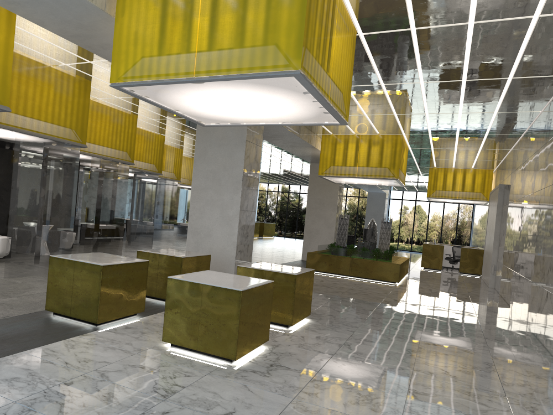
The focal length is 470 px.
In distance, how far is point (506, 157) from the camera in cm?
2394

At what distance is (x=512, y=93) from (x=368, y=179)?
7.90 metres

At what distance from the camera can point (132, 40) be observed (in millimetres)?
7110

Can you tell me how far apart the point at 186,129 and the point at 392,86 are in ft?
35.6

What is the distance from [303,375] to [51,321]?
4459 mm

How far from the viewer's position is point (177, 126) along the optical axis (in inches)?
826

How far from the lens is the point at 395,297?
16.7m

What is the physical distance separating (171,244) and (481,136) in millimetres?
16299

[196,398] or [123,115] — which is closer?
[196,398]

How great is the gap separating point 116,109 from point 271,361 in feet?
42.7

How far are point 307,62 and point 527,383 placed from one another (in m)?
6.21

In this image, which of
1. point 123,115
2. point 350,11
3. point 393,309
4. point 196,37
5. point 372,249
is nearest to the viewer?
point 196,37

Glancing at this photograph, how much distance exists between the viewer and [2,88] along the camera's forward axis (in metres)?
8.13

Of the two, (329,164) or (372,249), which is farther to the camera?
(372,249)

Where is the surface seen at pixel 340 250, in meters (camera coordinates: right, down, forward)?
(2.59, 1.84, 21.37)

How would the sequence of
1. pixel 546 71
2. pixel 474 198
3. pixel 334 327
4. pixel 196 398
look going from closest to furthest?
1. pixel 196 398
2. pixel 334 327
3. pixel 546 71
4. pixel 474 198

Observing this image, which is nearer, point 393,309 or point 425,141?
point 393,309

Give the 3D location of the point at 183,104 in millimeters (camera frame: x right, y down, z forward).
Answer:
(-1653, -1867, 8460)

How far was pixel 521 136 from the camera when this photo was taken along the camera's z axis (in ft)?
64.4

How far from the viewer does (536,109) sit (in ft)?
50.4

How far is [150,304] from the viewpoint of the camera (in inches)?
413

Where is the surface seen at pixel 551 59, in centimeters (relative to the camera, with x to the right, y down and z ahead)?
(531, -294, 1107)

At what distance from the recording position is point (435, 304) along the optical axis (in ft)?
53.6
